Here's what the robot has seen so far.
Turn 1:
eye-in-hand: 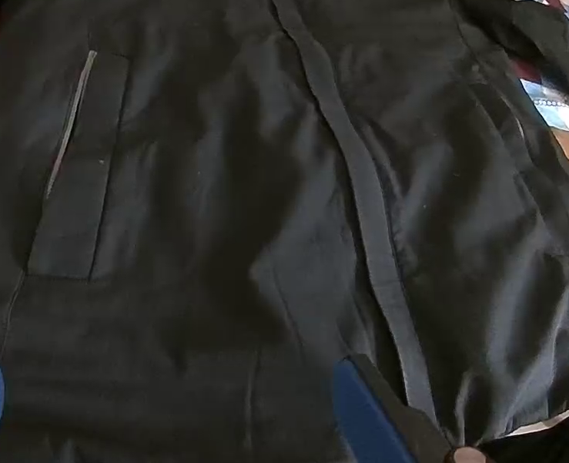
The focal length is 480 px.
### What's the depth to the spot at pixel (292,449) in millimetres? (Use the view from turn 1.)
around 186 mm

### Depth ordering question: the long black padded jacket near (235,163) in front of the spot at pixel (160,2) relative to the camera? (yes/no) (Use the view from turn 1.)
yes

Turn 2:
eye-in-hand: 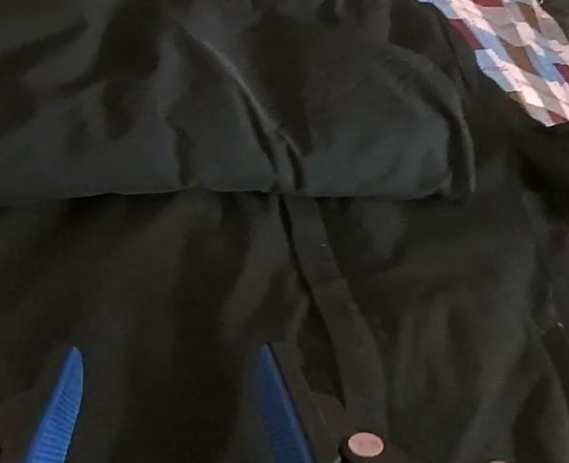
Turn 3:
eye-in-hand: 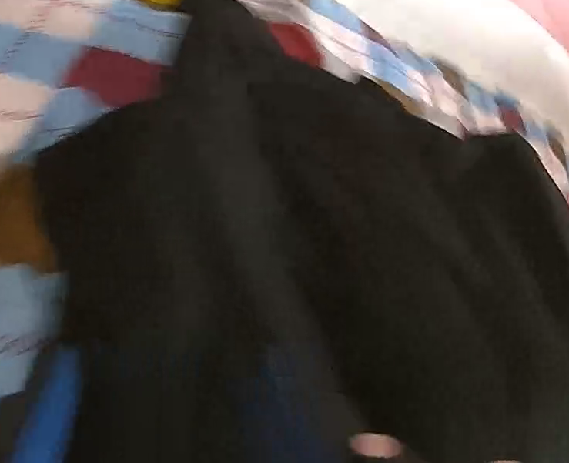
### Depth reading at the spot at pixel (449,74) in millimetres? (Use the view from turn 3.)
around 693 mm

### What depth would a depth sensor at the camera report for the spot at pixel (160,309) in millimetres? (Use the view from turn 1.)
around 212 mm

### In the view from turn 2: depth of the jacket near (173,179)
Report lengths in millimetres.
around 215 mm

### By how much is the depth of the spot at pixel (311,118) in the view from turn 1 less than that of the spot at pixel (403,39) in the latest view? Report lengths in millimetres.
372 mm

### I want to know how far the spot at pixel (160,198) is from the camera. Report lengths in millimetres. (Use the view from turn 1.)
around 246 mm

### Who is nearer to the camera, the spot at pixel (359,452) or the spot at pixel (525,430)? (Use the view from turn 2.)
the spot at pixel (359,452)

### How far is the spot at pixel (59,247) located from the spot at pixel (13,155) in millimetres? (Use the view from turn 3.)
around 69 mm

